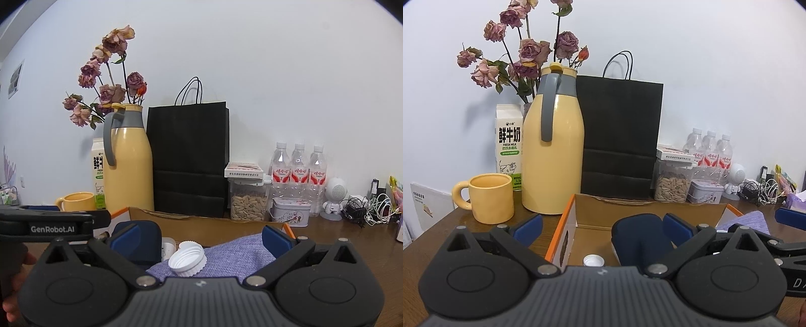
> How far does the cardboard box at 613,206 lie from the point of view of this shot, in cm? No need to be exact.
About 33cm.
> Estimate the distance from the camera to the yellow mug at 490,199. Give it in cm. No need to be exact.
It's 29cm away.
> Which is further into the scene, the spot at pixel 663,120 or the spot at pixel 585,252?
The spot at pixel 663,120, by depth.
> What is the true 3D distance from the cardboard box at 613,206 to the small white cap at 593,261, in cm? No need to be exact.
11cm or so.
